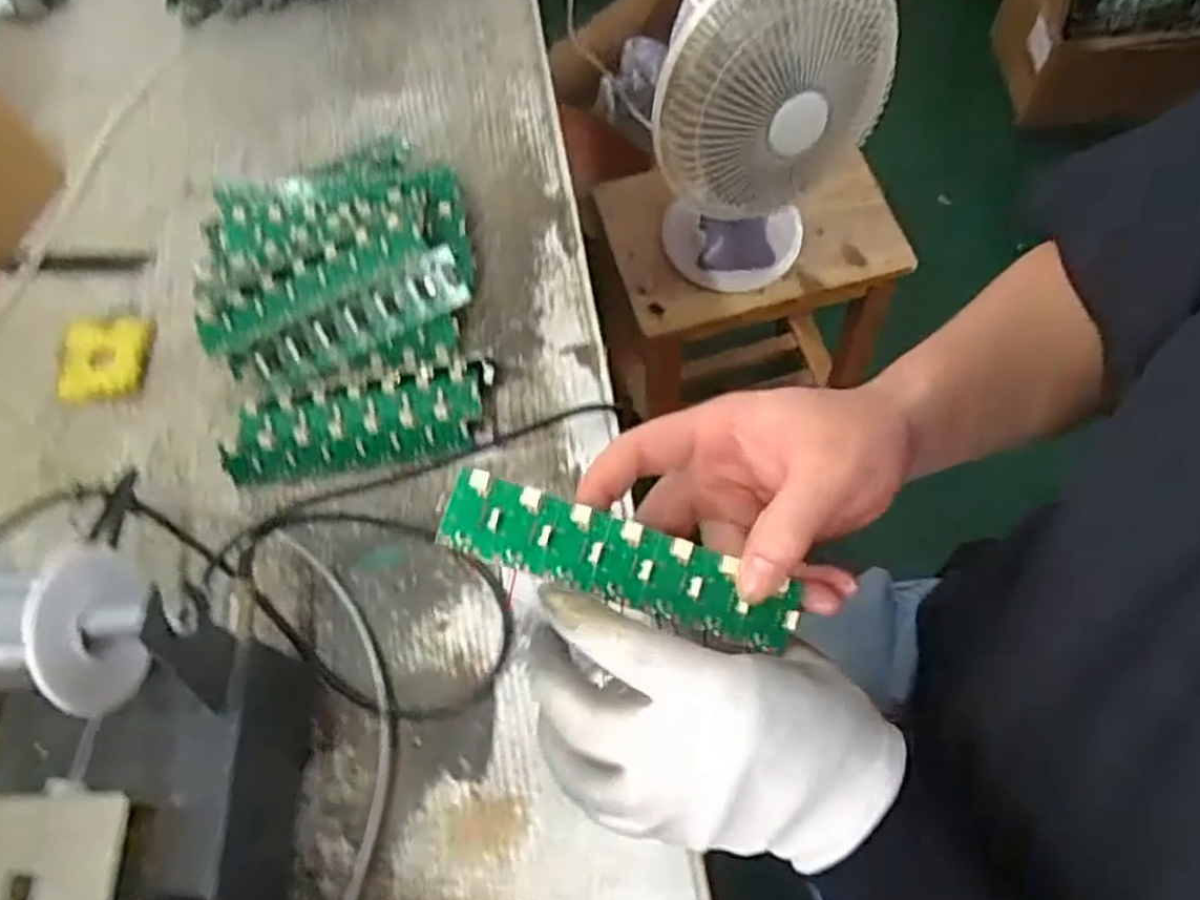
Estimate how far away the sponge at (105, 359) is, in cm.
49.5
